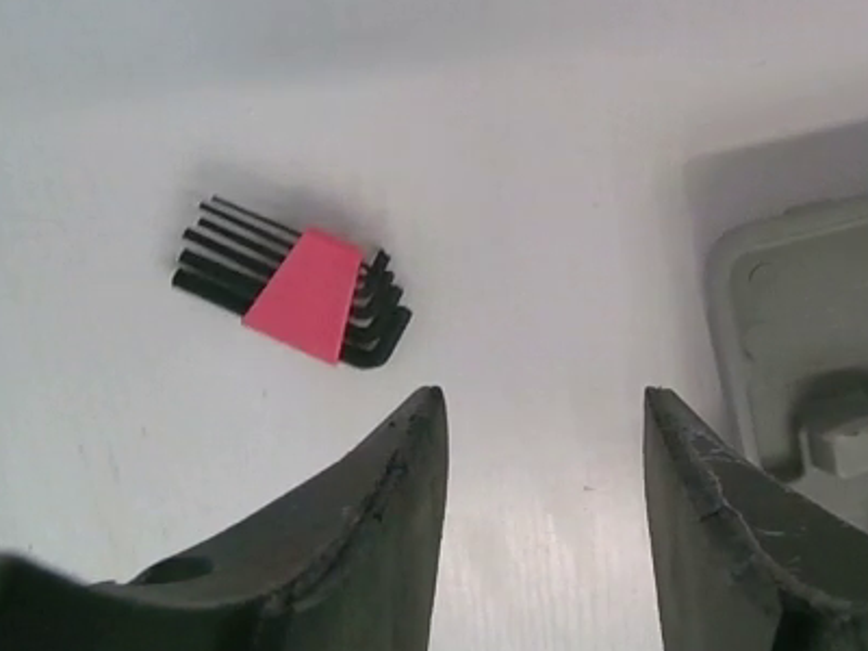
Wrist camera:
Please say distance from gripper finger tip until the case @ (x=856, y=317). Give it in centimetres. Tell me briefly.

Measured at the fingertips, my distance to the case @ (x=856, y=317) is 13.6 cm.

